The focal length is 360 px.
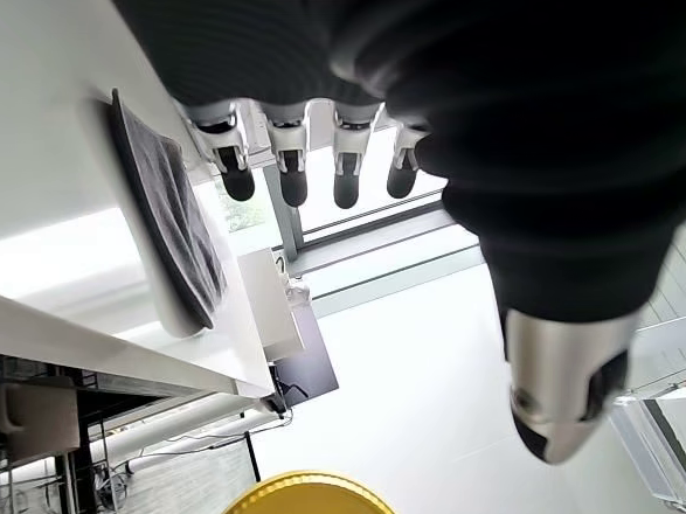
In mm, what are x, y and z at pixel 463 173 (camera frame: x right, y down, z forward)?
(19, -14, 60)

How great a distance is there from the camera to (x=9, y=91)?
0.579 ft

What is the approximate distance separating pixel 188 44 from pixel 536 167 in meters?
0.065

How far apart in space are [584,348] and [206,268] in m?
0.397

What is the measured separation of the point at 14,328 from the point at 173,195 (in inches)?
9.35

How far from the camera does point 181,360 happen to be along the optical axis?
0.276m

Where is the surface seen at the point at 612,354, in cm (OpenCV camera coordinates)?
(4.9, 1.8, 6.5)

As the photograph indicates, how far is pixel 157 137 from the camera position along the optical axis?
0.374m

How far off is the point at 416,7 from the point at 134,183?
0.295 metres

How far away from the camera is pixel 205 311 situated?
1.119ft

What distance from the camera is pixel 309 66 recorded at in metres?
0.074

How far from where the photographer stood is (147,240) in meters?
0.286

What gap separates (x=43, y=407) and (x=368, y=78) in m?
0.575

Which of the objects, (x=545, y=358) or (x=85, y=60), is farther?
(x=85, y=60)

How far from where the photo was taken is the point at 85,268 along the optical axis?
0.191 metres

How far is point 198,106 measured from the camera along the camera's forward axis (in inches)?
3.65

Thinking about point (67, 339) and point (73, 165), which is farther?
point (73, 165)

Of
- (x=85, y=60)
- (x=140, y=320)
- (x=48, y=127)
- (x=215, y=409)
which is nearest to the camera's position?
(x=48, y=127)

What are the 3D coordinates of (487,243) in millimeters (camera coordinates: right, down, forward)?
(25, -2, 64)

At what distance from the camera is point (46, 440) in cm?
42.8

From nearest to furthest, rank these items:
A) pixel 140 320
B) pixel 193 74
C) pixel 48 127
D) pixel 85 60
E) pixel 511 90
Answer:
pixel 511 90 → pixel 193 74 → pixel 48 127 → pixel 140 320 → pixel 85 60

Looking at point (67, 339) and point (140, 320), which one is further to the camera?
point (140, 320)

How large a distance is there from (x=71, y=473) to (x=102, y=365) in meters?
0.500
